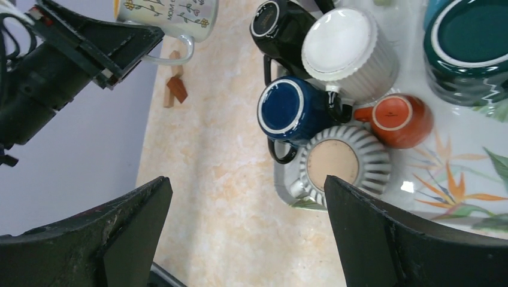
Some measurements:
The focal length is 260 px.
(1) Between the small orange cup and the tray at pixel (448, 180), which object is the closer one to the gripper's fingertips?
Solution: the small orange cup
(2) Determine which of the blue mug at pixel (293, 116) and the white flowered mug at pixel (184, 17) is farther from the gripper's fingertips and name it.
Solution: the white flowered mug
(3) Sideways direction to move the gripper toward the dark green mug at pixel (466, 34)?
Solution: right
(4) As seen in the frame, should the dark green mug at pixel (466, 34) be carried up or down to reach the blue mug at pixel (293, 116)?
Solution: down
